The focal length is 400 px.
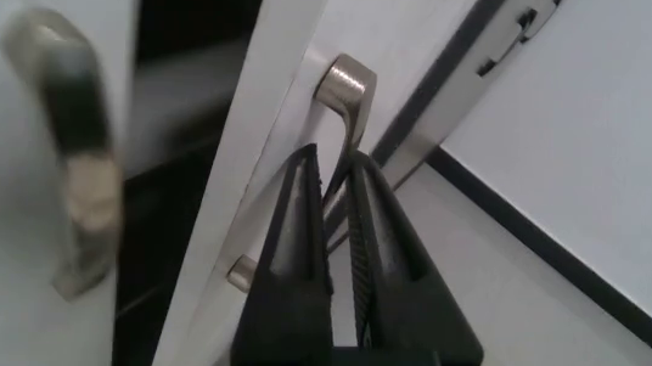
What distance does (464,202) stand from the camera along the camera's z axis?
920 millimetres

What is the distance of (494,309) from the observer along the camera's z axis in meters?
0.860

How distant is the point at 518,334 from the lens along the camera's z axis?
2.756ft

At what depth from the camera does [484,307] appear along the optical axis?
864 mm

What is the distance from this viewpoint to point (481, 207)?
92.4cm
